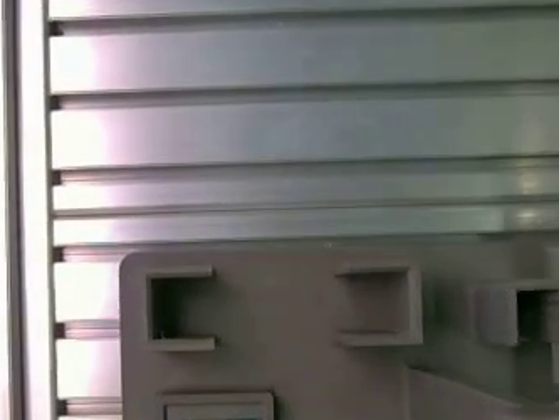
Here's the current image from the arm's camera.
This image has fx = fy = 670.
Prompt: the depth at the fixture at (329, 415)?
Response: Approx. 33.4 centimetres

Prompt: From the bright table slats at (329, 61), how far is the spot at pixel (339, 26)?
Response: Approx. 2.0 centimetres

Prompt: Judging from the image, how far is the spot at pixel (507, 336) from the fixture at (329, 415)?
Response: Approx. 9.3 centimetres

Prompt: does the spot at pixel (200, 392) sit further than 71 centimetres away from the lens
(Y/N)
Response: N

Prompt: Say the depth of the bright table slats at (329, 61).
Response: Approx. 36.3 centimetres

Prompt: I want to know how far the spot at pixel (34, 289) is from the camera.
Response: Approx. 33.3 centimetres

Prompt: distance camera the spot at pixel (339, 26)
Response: Approx. 36.7 centimetres

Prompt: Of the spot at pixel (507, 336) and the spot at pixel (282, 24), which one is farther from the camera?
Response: The spot at pixel (282, 24)

